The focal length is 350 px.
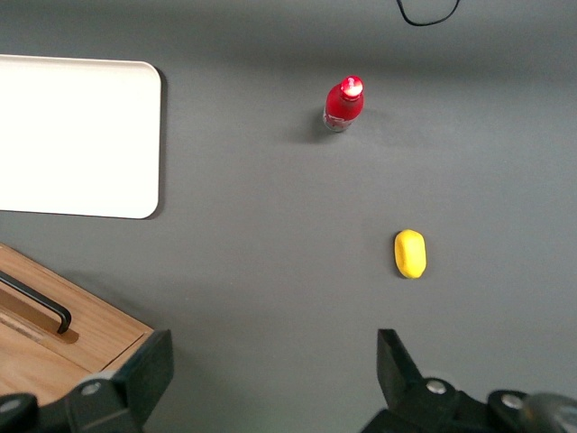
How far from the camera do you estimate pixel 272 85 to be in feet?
1.924

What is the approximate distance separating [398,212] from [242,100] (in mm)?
329

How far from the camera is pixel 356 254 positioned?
61.0cm

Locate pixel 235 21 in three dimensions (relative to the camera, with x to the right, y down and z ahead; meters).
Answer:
(-0.095, -0.328, 0.578)

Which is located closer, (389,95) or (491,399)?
(491,399)

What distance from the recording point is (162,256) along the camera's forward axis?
2.023 ft

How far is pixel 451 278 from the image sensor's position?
0.611 meters

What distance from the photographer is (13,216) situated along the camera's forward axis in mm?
615

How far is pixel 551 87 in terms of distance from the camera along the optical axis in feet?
1.900

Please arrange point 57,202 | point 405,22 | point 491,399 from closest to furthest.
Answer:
1. point 491,399
2. point 405,22
3. point 57,202

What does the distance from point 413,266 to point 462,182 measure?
17.2 cm

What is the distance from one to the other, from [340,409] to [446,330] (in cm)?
24.2

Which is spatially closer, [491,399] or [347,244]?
[491,399]

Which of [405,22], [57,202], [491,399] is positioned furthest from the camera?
[57,202]

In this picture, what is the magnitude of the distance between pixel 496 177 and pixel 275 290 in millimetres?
430

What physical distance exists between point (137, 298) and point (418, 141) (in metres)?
0.568

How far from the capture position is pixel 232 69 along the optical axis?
1.921 ft

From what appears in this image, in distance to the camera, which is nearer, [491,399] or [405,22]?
[491,399]

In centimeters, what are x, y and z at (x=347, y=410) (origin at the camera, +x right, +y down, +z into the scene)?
(10.1, 35.8, 63.7)

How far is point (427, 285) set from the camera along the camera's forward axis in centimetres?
61.3

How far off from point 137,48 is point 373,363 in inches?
27.13

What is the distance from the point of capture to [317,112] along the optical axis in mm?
589

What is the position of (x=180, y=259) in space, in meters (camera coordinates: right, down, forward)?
(-0.199, 0.075, 0.617)
